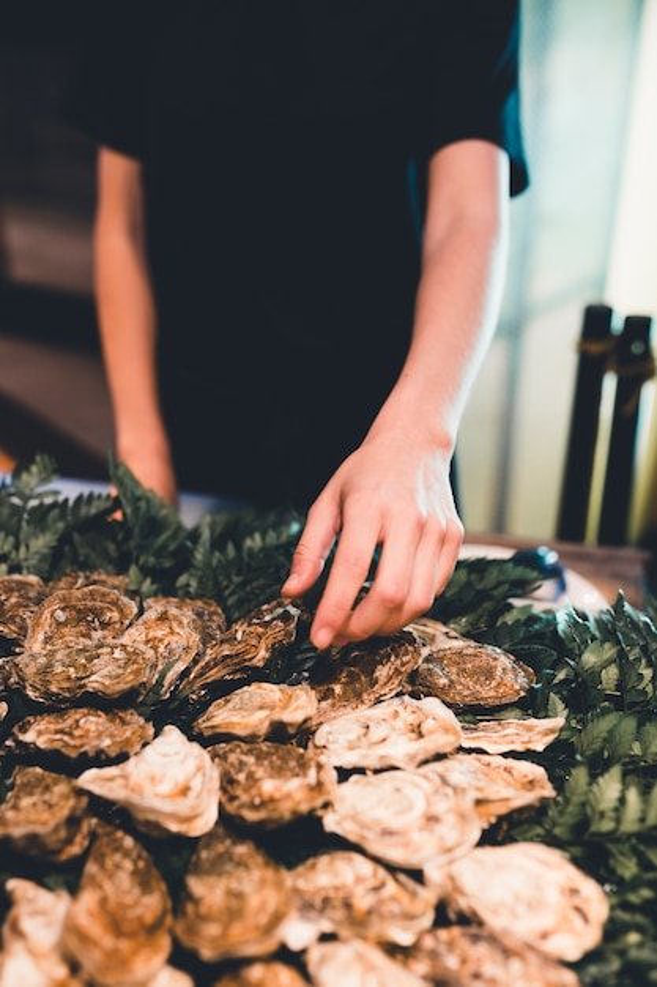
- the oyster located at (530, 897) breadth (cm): 5.4
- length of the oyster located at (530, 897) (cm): 9.5
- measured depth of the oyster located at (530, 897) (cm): 71.8
